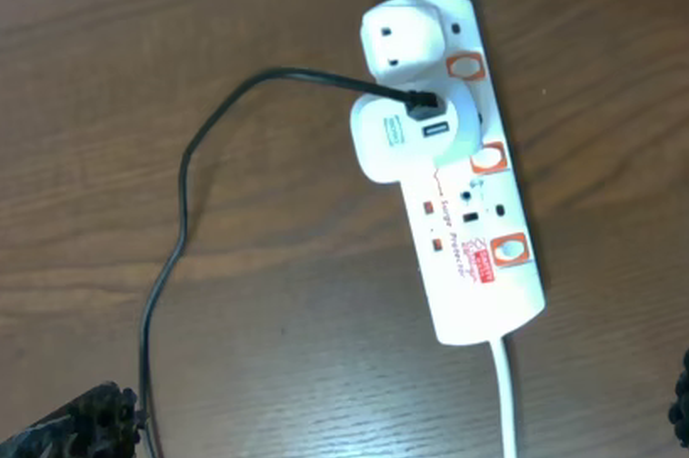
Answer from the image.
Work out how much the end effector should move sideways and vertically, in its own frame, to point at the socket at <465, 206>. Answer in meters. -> Right: 0.045 m; down: 0.056 m.
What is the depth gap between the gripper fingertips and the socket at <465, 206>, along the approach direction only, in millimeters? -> 217 mm.
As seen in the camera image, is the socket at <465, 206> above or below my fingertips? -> Above.
